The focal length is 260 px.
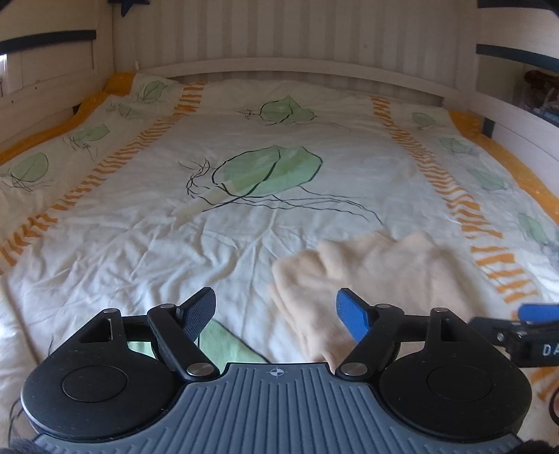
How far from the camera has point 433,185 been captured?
0.504m

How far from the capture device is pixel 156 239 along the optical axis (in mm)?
340

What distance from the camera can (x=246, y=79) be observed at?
39.44 inches

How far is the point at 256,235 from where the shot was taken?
0.359 metres

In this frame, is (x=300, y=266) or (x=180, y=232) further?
(x=180, y=232)

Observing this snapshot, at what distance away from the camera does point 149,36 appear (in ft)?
2.980

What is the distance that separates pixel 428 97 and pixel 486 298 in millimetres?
1251

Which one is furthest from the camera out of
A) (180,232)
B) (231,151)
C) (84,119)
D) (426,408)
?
(84,119)

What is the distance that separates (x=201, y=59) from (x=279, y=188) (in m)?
1.011

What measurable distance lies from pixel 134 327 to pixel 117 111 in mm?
1007

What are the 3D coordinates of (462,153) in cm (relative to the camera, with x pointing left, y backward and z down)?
(-65.7, -71.4, -28.1)

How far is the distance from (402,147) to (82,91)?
1336mm

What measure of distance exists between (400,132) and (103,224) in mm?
969

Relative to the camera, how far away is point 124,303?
0.810 ft

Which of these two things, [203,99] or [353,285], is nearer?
[353,285]

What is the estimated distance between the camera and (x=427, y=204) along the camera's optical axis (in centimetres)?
43.6

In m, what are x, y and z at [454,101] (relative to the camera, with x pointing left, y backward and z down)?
(-0.952, -1.011, -0.701)

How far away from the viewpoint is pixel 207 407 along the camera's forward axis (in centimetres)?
4.7

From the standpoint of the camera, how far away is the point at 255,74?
1.048 meters

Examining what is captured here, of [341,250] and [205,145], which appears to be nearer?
[341,250]

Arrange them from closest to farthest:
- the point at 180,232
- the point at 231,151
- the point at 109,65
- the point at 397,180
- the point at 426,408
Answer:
the point at 426,408, the point at 180,232, the point at 397,180, the point at 231,151, the point at 109,65

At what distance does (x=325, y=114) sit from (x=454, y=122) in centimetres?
63.9

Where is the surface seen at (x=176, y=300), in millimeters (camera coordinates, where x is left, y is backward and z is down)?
(107, -259, 72)
